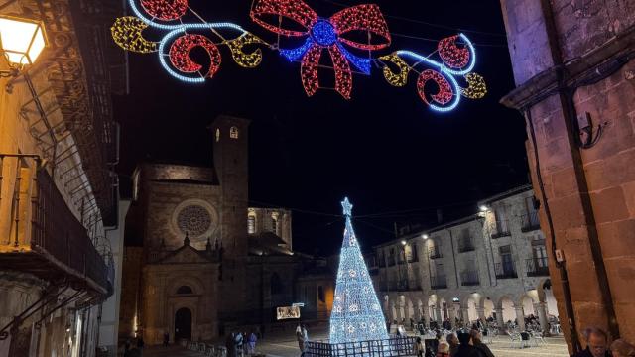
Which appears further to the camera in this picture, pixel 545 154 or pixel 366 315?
pixel 366 315

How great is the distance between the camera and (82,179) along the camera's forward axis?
39.7ft

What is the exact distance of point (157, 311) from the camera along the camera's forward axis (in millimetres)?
34781

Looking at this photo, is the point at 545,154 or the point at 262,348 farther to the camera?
the point at 262,348

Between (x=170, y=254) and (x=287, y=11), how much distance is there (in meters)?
32.1

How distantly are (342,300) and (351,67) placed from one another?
1082cm

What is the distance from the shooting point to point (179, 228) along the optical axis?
40812 millimetres

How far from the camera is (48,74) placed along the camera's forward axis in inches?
242

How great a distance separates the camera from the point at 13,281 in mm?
5371

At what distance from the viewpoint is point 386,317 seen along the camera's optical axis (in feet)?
143

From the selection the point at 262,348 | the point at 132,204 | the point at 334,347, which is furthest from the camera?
the point at 132,204

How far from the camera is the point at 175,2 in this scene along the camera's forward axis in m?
6.98

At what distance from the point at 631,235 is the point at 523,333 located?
16.3m

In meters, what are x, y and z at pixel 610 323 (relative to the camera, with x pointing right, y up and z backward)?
(3.89, -1.93, -5.65)

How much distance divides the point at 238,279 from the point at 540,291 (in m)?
26.6

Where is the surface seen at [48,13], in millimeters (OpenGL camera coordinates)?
(-3088, 1894, -4879)

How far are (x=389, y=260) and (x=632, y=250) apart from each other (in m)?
39.4

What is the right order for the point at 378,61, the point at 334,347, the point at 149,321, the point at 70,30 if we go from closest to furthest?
the point at 70,30 → the point at 378,61 → the point at 334,347 → the point at 149,321

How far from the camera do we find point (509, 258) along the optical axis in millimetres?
28188

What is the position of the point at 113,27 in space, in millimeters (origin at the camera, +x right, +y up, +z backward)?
(-3208, 2381, -6695)

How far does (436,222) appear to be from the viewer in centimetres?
3862

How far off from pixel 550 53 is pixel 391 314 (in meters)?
40.0

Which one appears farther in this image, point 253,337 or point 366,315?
point 253,337
